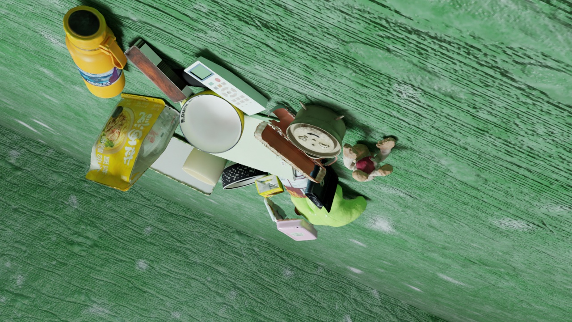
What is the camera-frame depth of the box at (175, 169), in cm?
116.7
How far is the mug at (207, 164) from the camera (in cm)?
107.0
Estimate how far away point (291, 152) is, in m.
0.722
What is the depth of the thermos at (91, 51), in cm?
72.6
